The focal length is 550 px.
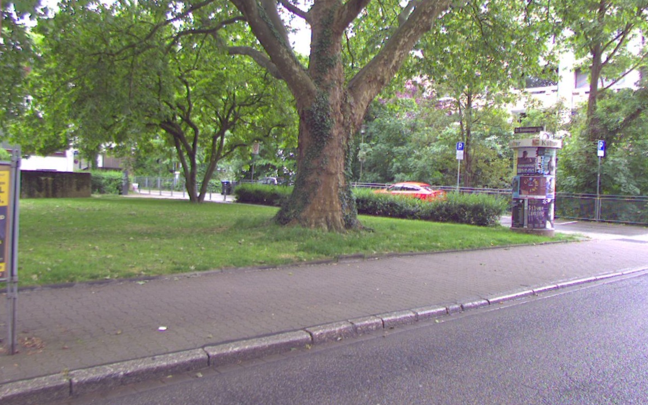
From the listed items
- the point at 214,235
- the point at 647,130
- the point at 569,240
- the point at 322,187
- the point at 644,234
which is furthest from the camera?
the point at 647,130

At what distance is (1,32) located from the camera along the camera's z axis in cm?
480

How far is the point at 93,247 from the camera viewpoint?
30.0ft

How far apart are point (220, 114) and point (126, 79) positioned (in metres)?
11.6

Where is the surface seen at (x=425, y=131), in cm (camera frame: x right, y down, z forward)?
(670, -454, 3713)

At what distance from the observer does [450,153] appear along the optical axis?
3322 cm

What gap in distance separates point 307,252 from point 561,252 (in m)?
6.50

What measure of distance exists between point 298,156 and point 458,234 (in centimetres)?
451

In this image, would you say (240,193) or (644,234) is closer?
(644,234)

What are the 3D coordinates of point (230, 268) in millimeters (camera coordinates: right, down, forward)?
(-1434, 962, 8460)

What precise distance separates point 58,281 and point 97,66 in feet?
38.7

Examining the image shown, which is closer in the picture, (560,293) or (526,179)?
(560,293)

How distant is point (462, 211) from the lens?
21.6m

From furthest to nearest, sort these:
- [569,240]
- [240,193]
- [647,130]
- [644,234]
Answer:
[240,193] > [647,130] > [644,234] > [569,240]

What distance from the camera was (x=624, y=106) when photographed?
2605cm

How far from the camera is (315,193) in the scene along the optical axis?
12244mm

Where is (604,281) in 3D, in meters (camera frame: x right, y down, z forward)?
(4.91, 1.33, 9.87)

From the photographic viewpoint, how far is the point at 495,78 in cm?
2325

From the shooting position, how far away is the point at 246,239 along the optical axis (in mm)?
10777

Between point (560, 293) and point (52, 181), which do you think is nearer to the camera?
point (560, 293)

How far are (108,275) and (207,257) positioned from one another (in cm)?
186

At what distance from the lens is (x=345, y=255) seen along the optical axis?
1003cm

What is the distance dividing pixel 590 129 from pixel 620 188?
9.86ft
